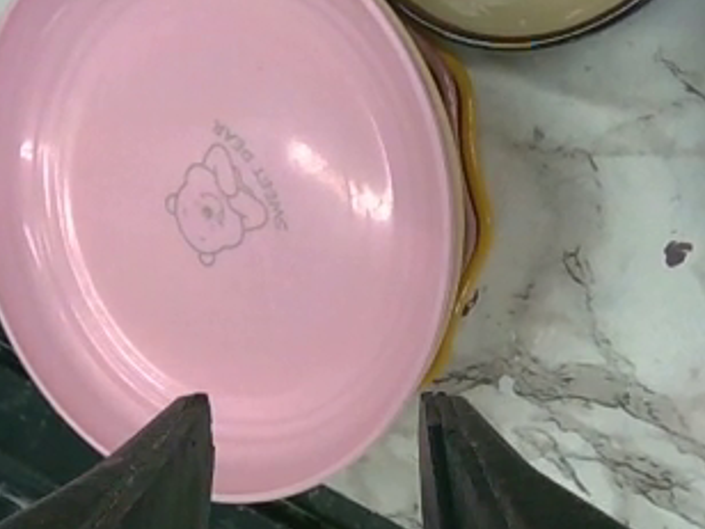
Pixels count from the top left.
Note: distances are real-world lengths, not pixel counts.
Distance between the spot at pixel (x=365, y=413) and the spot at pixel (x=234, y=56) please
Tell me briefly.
About 125 mm apart.

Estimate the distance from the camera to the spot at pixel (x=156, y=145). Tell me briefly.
It's about 325 mm away.

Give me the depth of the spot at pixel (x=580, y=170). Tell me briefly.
It's 306 mm away.

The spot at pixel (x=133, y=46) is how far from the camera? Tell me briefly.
Close to 318 mm.

